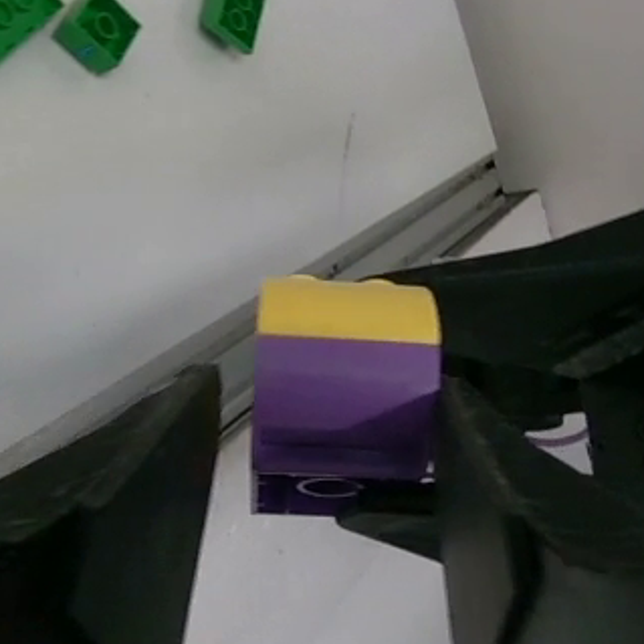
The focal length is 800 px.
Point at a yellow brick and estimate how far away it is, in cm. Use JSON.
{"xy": [299, 305], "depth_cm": 14.2}
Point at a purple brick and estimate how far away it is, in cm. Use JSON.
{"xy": [340, 406], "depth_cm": 14.2}
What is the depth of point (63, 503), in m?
0.082
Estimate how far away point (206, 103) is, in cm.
48.9
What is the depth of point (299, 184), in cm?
54.9
